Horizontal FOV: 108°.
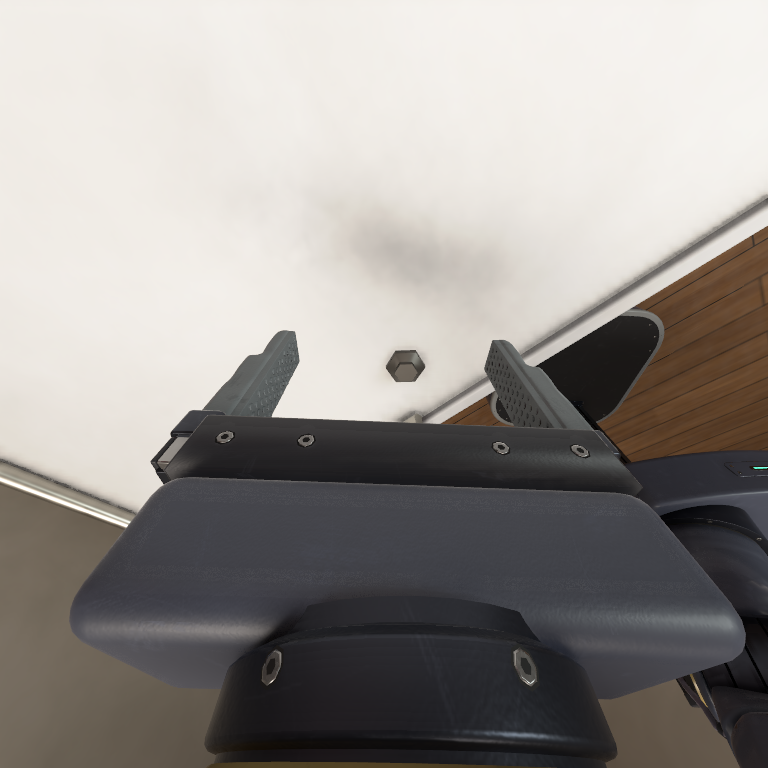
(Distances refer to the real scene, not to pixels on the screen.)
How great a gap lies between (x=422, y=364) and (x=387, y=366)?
0.043m

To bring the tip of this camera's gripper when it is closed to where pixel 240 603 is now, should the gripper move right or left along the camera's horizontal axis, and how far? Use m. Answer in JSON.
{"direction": "left", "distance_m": 0.028}

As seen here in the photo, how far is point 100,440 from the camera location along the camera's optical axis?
1.443 feet

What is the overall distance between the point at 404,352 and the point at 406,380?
0.035 metres

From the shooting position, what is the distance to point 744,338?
1131 mm

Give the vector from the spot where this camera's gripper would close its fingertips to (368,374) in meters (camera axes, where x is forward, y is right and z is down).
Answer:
(0.199, -0.026, 0.007)

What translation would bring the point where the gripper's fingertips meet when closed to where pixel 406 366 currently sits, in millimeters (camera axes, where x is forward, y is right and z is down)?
(170, 22, -1)

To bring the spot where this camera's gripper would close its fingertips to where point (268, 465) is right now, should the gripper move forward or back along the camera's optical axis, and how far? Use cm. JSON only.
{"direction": "back", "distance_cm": 9.8}

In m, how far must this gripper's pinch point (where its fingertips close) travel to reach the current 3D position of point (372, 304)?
0.163

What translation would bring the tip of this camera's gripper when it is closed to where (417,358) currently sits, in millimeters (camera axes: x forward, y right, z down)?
(176, 35, -11)

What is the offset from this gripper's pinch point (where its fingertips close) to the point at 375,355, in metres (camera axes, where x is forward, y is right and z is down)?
(0.183, -0.016, -0.016)

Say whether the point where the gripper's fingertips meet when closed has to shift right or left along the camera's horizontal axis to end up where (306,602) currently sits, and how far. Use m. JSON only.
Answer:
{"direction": "left", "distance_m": 0.018}

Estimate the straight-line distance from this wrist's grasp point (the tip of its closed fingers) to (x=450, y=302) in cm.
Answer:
17.4

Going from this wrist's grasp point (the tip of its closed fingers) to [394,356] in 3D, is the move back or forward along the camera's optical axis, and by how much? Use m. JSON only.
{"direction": "forward", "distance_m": 0.176}

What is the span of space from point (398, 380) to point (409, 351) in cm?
4.1

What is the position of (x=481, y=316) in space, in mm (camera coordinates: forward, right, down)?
(315, 110, -76)

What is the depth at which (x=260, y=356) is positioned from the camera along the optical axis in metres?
0.129

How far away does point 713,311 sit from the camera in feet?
3.508

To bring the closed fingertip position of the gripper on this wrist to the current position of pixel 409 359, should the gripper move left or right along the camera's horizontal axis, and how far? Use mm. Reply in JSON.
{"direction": "right", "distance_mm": 25}

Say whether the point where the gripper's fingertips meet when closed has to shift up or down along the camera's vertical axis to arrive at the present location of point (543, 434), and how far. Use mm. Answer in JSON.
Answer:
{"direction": "down", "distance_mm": 34}
